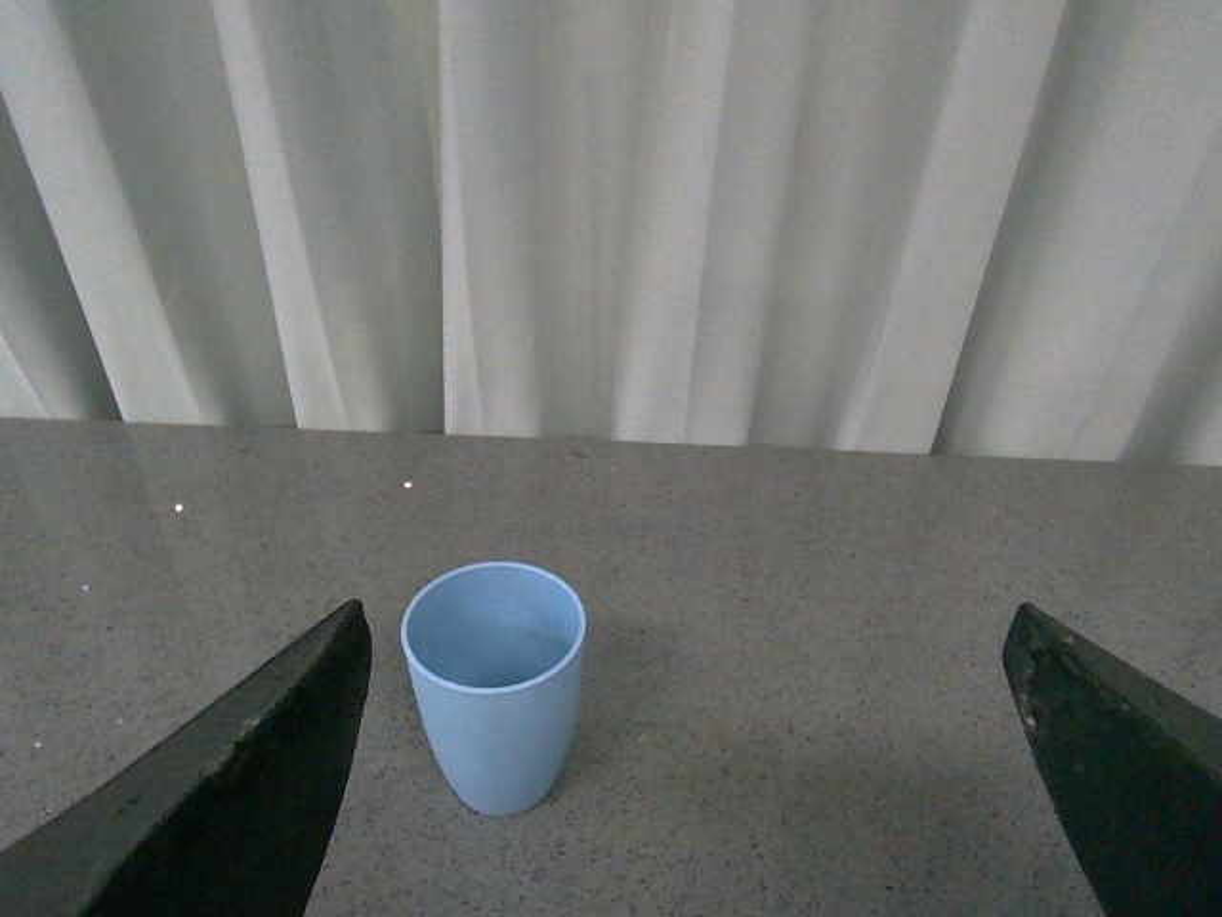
Prompt: Give your best guess for how wide the cup is. Answer in cm.
Response: 7.1 centimetres.

Prompt: the depth at the cup? Answer in cm.
Response: 38.6 centimetres.

